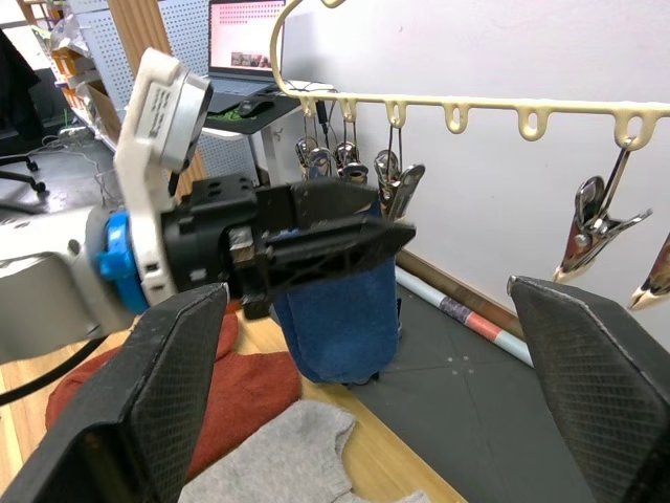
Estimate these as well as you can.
**How far is the spot at pixel (503, 314) from where the picture was taken?
A. 46.9 in
B. 29.6 in**
A

**Give the depth of the spot at pixel (237, 122) relative to the camera.
A. 20.6 in
B. 40.7 in**
B

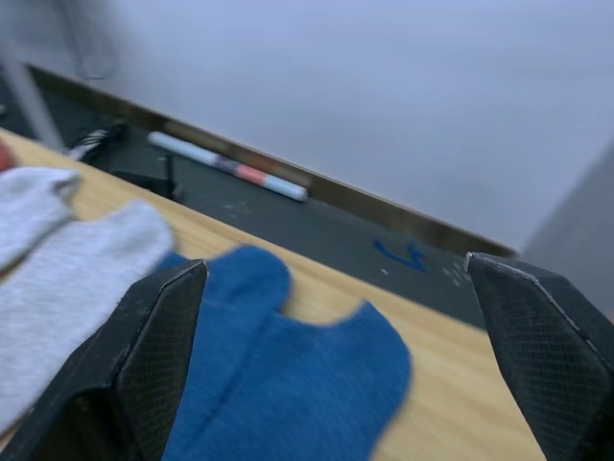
**How far is the spot at pixel (571, 292) from where the picture was taken?
A. 2.8 in
B. 7.2 in
C. 4.5 in
D. 11.5 in**
A

**Give the depth of the spot at pixel (493, 284) relative to the camera.
A. 5.6 in
B. 3.7 in**
B

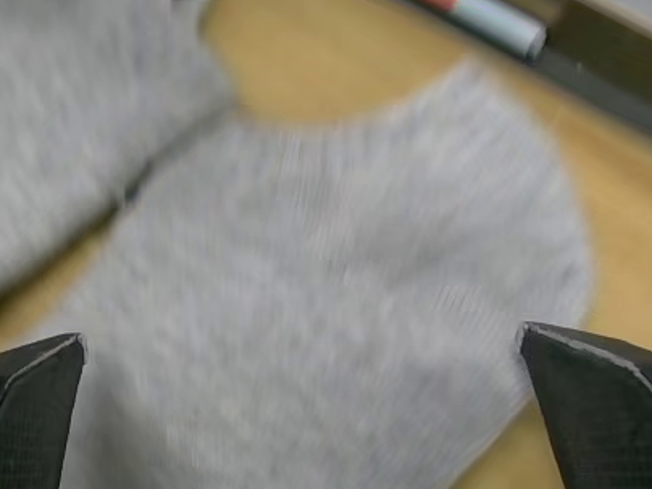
**How far is the spot at pixel (405, 183) from where the picture was taken?
A. 3.1 in
B. 1.7 in
C. 5.9 in
D. 11.1 in**
C

**Give the depth of the spot at pixel (115, 221) relative to the camera.
A. 5.5 in
B. 25.4 in
C. 11.8 in**
A

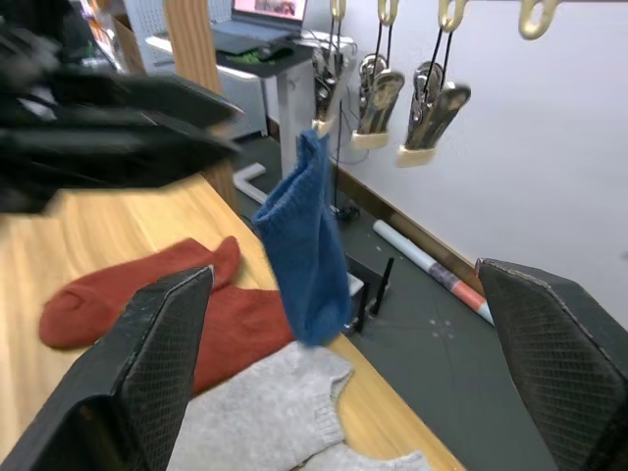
**How far is the spot at pixel (380, 288) from where the picture was taken?
A. 28.6 in
B. 42.3 in**
B

**Give the depth of the spot at pixel (116, 343) relative to the camera.
A. 5.1 in
B. 2.6 in
C. 1.3 in
D. 0.7 in**
B

